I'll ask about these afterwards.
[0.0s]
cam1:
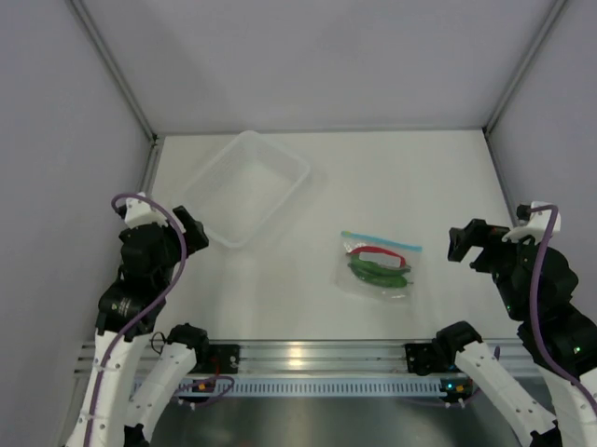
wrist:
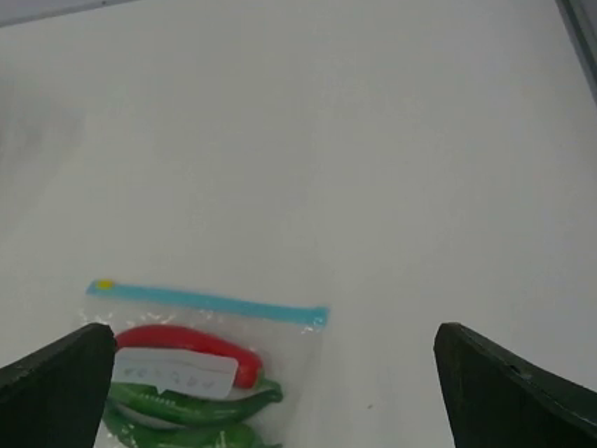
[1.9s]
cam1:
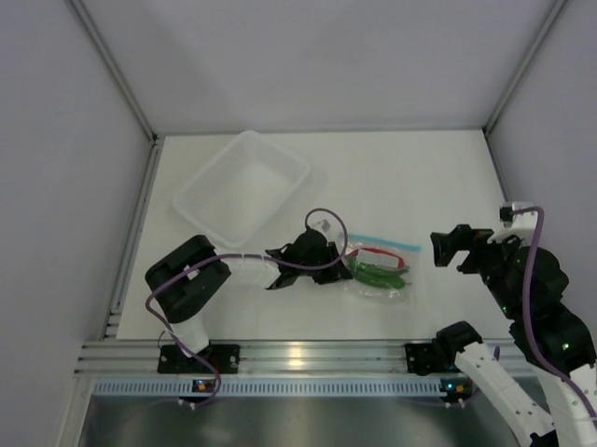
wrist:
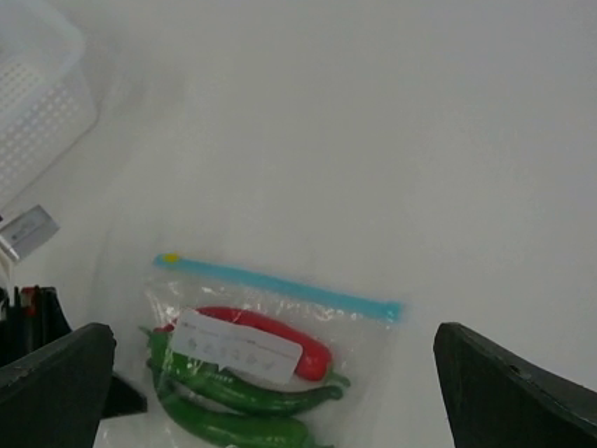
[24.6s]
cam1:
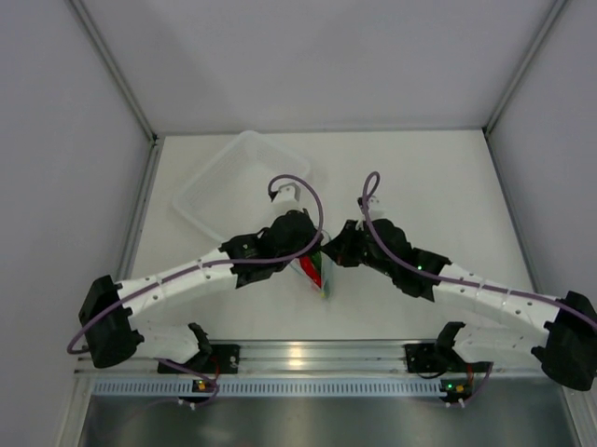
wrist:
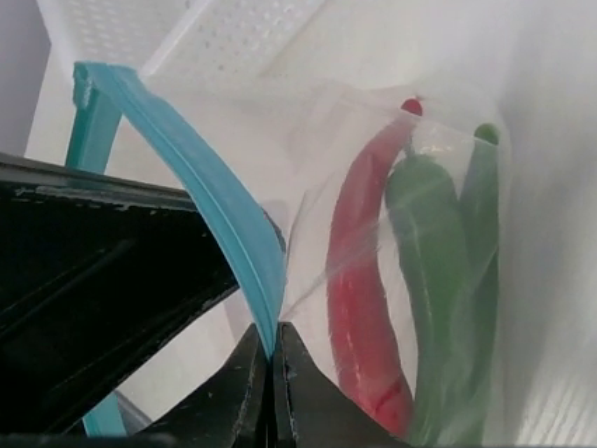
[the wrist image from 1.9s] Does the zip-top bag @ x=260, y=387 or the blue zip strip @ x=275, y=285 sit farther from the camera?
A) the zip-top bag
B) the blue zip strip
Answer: B
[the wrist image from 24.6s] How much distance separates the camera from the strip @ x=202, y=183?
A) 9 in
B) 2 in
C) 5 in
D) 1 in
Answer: C
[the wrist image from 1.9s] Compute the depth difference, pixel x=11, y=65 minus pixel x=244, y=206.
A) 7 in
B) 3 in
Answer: A
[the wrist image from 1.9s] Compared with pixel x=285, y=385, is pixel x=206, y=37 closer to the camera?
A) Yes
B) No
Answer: B
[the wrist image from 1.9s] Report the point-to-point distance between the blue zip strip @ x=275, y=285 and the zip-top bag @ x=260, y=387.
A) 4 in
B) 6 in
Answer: A
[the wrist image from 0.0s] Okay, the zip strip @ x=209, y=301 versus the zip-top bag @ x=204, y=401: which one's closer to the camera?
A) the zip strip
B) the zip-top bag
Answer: B
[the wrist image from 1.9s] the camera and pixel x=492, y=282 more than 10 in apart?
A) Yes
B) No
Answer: A
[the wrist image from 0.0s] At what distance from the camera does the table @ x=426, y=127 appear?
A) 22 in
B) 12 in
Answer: A
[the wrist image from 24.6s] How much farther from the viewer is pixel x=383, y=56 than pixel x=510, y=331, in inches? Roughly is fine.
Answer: 3 in
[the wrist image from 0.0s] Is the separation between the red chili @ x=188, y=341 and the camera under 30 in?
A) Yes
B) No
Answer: A
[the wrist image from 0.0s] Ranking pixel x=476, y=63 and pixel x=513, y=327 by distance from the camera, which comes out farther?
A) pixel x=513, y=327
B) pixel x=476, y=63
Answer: B
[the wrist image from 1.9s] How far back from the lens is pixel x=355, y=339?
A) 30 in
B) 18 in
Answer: B
